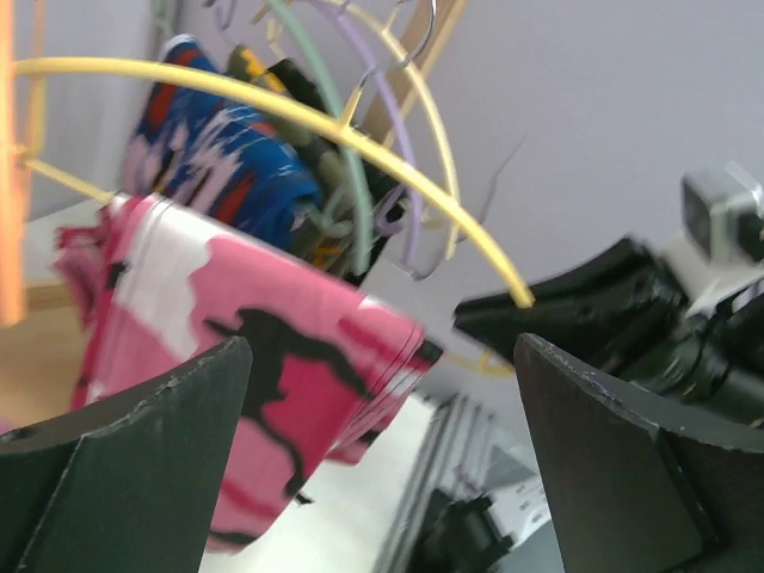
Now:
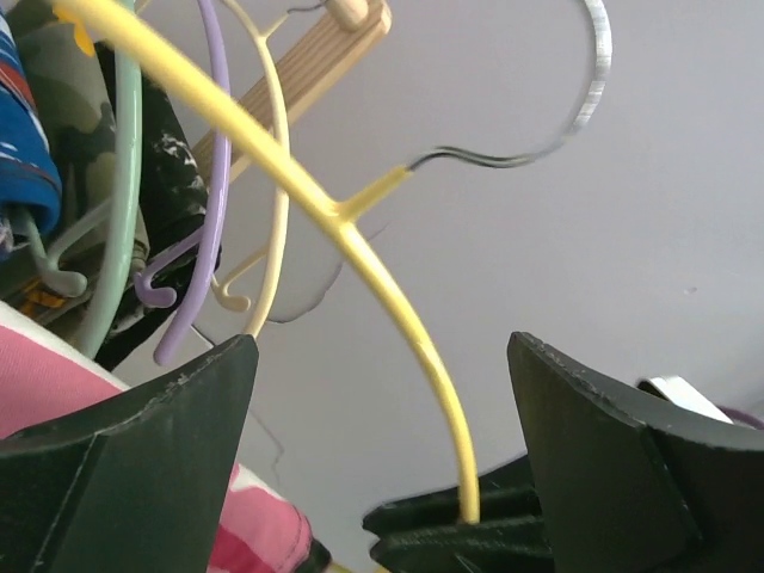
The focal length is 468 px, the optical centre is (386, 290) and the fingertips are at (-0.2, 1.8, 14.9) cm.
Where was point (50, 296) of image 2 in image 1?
[329, 249]
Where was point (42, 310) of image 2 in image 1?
[326, 259]
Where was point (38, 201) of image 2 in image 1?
[308, 191]
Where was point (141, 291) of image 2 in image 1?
[377, 228]
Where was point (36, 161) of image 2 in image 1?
[299, 170]
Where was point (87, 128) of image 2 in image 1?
[305, 144]
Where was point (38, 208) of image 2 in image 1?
[309, 195]
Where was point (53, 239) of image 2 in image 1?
[323, 208]
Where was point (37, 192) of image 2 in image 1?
[305, 187]
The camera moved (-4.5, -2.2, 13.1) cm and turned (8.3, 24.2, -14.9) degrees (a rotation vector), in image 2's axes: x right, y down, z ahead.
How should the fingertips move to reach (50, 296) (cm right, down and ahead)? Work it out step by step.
Match in image 1: (329, 249)
Lens distortion: too large to triangulate
Depth by eye ≈ 28.4 cm
Right of the camera ≈ -20.6 cm
Down from the camera ≈ 0.4 cm
From the fingertips = (right, down, depth) − fingertips = (-20.6, 0.4, 28.4) − (-0.2, 1.8, 14.9) = (-20.4, -1.4, 13.5) cm
Between the fingers? no
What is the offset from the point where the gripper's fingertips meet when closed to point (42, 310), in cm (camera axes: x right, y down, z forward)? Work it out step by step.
Match in image 1: (326, 259)
Lens distortion: too large to triangulate
Depth by eye ≈ 28.9 cm
Right of the camera ≈ -21.5 cm
Down from the camera ≈ 1.3 cm
From the fingertips = (right, down, depth) − fingertips = (-21.5, 1.3, 28.9) − (-0.2, 1.8, 14.9) = (-21.3, -0.5, 14.0) cm
Between the fingers? no
